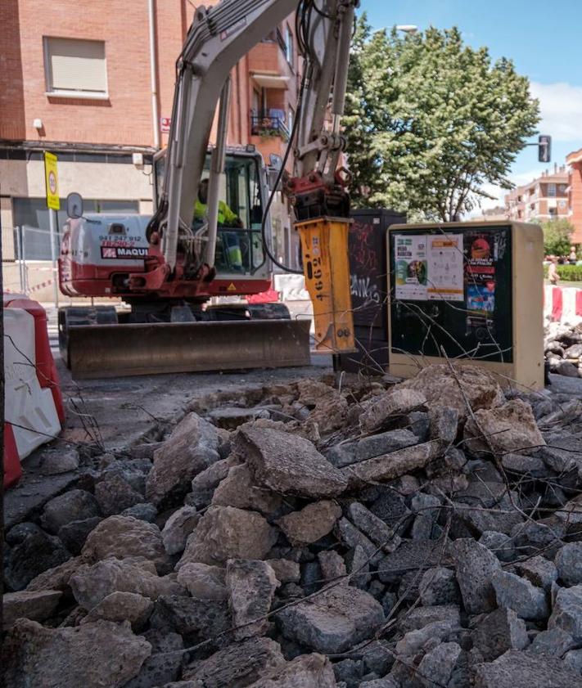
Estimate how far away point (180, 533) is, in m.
3.373
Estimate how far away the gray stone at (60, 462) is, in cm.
494.9
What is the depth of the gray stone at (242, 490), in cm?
328.3
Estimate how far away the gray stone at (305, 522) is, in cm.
320.1
